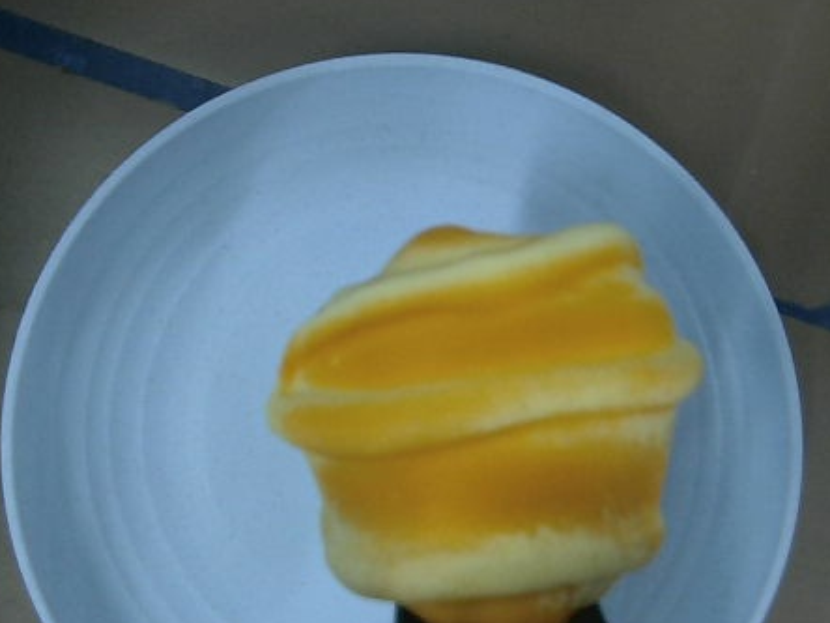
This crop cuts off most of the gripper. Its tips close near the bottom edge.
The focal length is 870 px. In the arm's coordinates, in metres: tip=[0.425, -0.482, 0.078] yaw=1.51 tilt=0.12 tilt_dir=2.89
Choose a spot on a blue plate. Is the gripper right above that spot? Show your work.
Blue plate: pixel (157, 401)
Spot straight below the gripper: (488, 601)
Offset right in the image ~ -0.083 m
Offset up in the image ~ 0.029 m
Image right, in the arm's axes = (cos(yaw), sin(yaw)) = (cos(1.51), sin(1.51)) = (0.061, 0.998)
Image up, in the arm's axes = (-sin(yaw), cos(yaw)) = (-0.998, 0.061)
Move = offset right * image right + offset up * image up = -0.083 * (0.061, 0.998) + 0.029 * (-0.998, 0.061) = (-0.034, -0.081) m
New position = tip + move = (0.425, -0.482) + (-0.034, -0.081) = (0.391, -0.563) m
Length of the move = sqrt((-0.034)**2 + (-0.081)**2) = 0.088 m
Lined up (within 0.02 m)? 0.088 >= 0.02, so no
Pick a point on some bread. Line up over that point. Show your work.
Bread: pixel (486, 440)
Spot straight below the gripper: (488, 601)
Offset right in the image ~ -0.003 m
Offset up in the image ~ 0.036 m
Image right, in the arm's axes = (cos(yaw), sin(yaw)) = (cos(1.51), sin(1.51)) = (0.061, 0.998)
Image up, in the arm's axes = (-sin(yaw), cos(yaw)) = (-0.998, 0.061)
Move = offset right * image right + offset up * image up = -0.003 * (0.061, 0.998) + 0.036 * (-0.998, 0.061) = (-0.036, -0.001) m
New position = tip + move = (0.425, -0.482) + (-0.036, -0.001) = (0.389, -0.483) m
Length of the move = sqrt((-0.036)**2 + (-0.001)**2) = 0.036 m
Lined up before moving (within 0.02 m)? 0.036 >= 0.02, so no
